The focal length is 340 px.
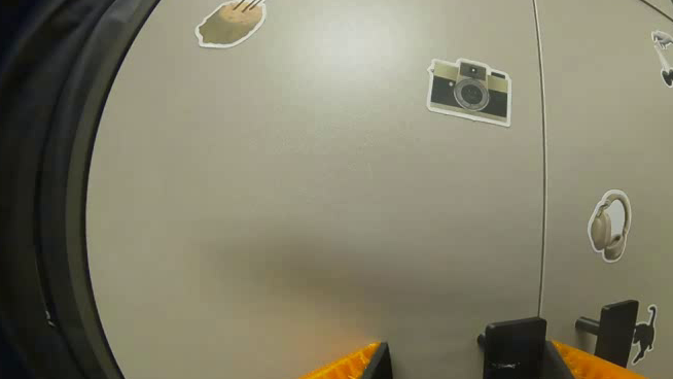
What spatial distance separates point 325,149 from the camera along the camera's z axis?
0.156 metres

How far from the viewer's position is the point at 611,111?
16.0 cm

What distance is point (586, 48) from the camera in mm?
166

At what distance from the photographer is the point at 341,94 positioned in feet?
0.523

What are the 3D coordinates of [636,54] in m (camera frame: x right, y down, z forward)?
(0.234, -0.140, 0.167)

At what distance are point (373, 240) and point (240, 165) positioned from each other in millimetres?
75

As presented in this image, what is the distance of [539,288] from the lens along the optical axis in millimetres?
147

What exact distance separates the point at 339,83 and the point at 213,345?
16.1cm

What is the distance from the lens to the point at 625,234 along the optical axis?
149mm

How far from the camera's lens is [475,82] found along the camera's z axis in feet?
0.529

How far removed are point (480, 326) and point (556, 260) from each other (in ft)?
0.203

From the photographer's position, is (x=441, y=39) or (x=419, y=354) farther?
(x=441, y=39)

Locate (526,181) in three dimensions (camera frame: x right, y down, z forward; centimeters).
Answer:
(10.0, -0.5, 15.4)

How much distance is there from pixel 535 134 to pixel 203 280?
19.8cm

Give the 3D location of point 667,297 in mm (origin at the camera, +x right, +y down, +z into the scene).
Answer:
(242, 98, 142)

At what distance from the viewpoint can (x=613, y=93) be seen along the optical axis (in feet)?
0.530

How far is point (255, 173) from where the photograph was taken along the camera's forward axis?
15.5 cm

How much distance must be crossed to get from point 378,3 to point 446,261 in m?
0.170
